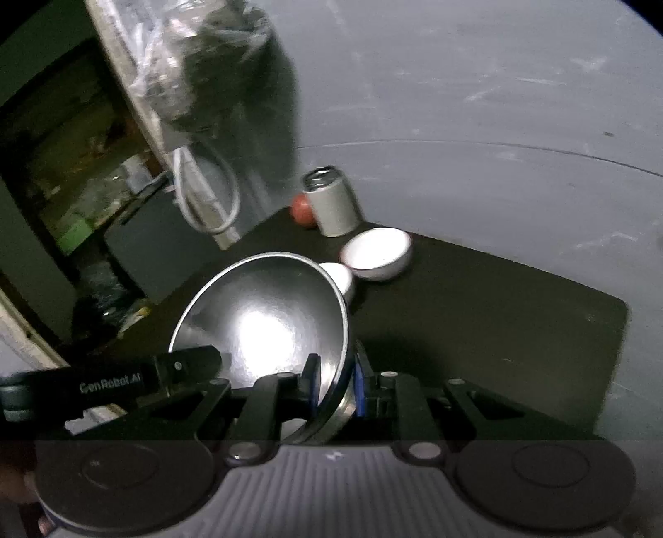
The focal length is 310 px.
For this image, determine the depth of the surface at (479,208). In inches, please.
12.8 inches
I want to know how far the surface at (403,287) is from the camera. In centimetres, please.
36.5 centimetres
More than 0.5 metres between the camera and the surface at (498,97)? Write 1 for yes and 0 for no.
0
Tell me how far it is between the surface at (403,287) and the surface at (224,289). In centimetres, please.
23.2 centimetres
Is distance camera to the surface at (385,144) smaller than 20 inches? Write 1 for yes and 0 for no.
1
